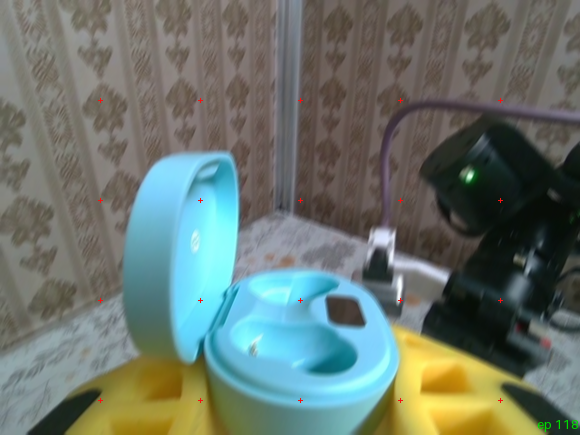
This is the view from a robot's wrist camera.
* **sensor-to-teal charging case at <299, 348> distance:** 7.4 cm.
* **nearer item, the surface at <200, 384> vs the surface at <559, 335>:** The surface at <200, 384>.
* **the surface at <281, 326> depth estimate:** 7.5 cm.
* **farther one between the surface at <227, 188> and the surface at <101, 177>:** The surface at <101, 177>.
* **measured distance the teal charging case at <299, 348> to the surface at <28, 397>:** 50.8 cm.
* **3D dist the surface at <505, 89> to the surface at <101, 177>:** 68.2 cm.
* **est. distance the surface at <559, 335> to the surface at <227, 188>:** 65.1 cm.
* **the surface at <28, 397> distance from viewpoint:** 42.0 cm.
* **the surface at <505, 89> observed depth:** 59.4 cm.
